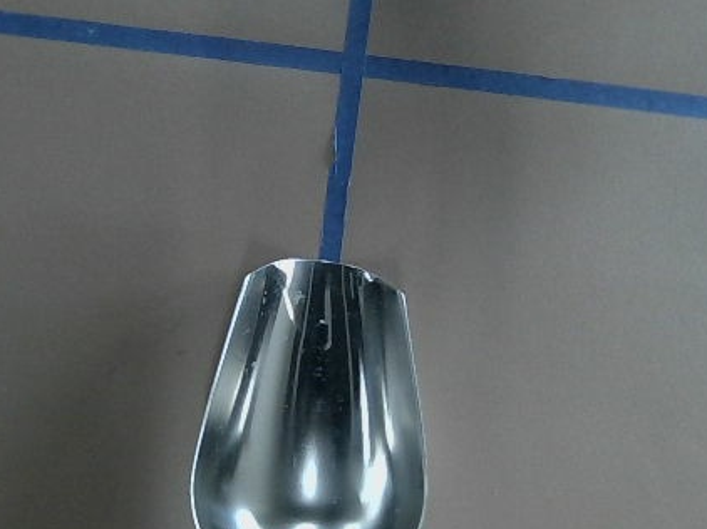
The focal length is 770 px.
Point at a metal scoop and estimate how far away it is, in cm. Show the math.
Location: (309, 446)
Opposite edges: (193, 511), (421, 511)
Span in the image = 421 - 193 = 228 px
Actual span ~ 9.9 cm
Depth = focal length * actual span / span in the image = 770 * 9.9 / 228 = 33.4 cm
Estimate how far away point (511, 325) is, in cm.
35.7
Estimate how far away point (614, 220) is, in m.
0.355
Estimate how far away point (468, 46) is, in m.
0.351
